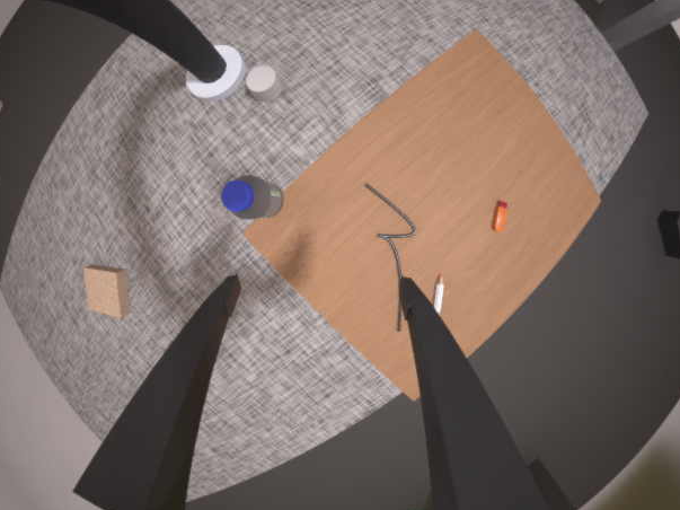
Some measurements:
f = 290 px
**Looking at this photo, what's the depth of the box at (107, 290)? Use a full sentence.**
The distance between the camera and the box at (107, 290) comes out to 0.364 m.

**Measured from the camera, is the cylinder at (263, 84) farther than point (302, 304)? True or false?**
false

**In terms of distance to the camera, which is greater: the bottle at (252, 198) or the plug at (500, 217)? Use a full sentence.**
In terms of distance to the camera, between the bottle at (252, 198) and the plug at (500, 217) the larger belongs to the plug.

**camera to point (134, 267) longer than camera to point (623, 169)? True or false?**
false

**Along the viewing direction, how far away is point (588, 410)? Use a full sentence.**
The camera sees point (588, 410) at a depth of 1.386 m.

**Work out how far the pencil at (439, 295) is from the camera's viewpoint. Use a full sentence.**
The camera is separated from the pencil at (439, 295) by 0.383 m.

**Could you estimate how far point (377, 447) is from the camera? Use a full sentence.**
The camera sees point (377, 447) at a depth of 1.372 m.

